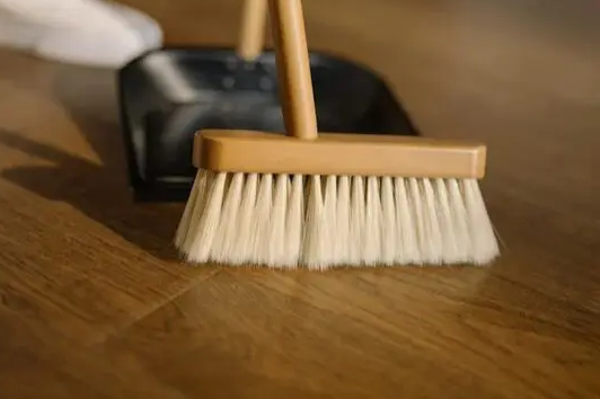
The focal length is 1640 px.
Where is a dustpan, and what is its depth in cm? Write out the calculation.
Location: (235, 98)
Opposite edges: (122, 121), (377, 73)
Apparent size = sqrt((377 - 122)^2 + (121 - 73)^2) = 259 px
Actual size ≈ 25.5 cm
Distance from the camera = focal length * actual size / apparent size = 1640 * 25.5 / 259 = 161.5 cm
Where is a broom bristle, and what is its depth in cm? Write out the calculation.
Location: (335, 221)
Opposite edges: (182, 219), (491, 223)
Apparent size = sqrt((491 - 182)^2 + (223 - 219)^2) = 309 px
Actual size ≈ 25.4 cm
Distance from the camera = focal length * actual size / apparent size = 1640 * 25.4 / 309 = 134.8 cm
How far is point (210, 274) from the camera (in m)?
1.346
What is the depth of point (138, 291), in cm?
132.1
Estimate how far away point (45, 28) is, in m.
1.738
